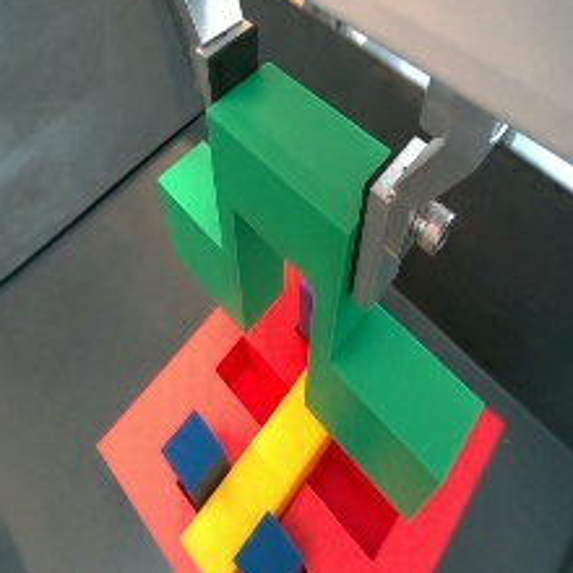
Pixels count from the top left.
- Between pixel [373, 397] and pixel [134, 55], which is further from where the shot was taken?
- pixel [134, 55]
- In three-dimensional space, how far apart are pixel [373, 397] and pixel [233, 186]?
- About 7.9 centimeters.
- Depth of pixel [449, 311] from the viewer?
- I'd estimate 39.8 centimeters.
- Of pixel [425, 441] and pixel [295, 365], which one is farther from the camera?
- Pixel [295, 365], by depth.
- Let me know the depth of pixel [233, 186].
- I'd say 14.9 centimeters.
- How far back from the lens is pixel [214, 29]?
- Around 13.3 centimeters.
